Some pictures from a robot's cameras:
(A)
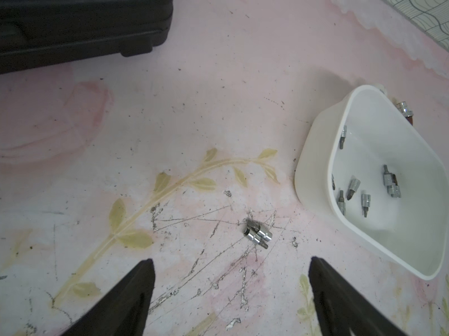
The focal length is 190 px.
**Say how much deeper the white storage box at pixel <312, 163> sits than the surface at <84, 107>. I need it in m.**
0.043 metres.

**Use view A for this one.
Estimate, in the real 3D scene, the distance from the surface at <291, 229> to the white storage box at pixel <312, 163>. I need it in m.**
0.086 metres.

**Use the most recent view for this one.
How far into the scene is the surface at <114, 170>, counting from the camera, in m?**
0.174 metres.

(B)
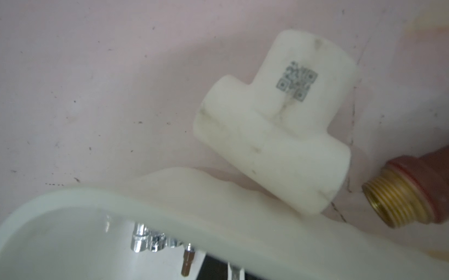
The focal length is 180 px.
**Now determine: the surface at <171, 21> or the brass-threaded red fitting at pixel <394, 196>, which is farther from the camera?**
The surface at <171, 21>.

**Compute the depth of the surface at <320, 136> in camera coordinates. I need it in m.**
0.069 metres.

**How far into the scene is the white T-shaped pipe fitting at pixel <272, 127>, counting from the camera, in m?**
0.067 metres.

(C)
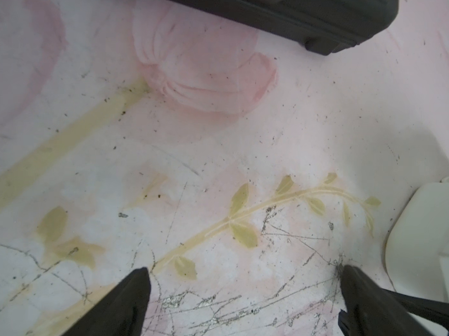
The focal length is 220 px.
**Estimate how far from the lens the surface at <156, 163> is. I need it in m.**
0.148 metres.

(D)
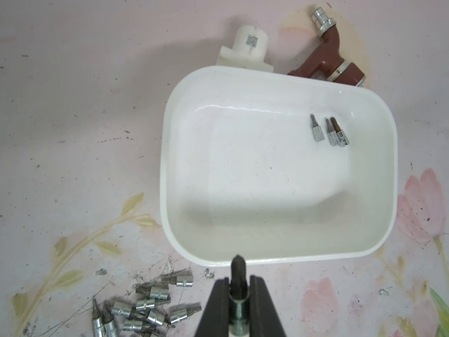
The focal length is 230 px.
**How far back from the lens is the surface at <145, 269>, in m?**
0.248 metres.

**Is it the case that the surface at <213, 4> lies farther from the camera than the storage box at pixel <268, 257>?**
Yes.

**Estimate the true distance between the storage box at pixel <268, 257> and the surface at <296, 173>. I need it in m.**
0.112 metres.

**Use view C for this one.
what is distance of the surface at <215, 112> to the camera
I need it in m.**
0.162 metres.

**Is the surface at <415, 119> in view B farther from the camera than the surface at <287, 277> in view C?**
No.

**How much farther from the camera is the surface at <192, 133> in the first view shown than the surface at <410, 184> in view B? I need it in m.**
0.132 metres.

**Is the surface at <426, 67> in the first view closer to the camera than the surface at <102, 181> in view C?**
No.

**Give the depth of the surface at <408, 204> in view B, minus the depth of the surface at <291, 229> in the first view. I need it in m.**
-0.169 metres.

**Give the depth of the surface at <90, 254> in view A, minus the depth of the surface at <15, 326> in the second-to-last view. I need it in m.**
0.038 metres.

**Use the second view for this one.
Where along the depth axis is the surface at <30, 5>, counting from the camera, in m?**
0.132 metres.

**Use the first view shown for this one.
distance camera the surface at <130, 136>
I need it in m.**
0.181 metres.

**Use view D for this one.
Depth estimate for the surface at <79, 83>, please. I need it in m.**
0.236 metres.

